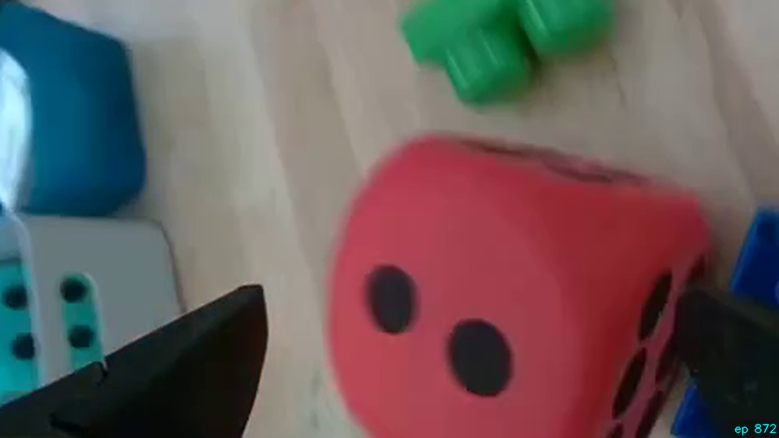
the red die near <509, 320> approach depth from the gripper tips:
0.010 m
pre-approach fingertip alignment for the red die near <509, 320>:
right: 0.010 m; down: 0.010 m
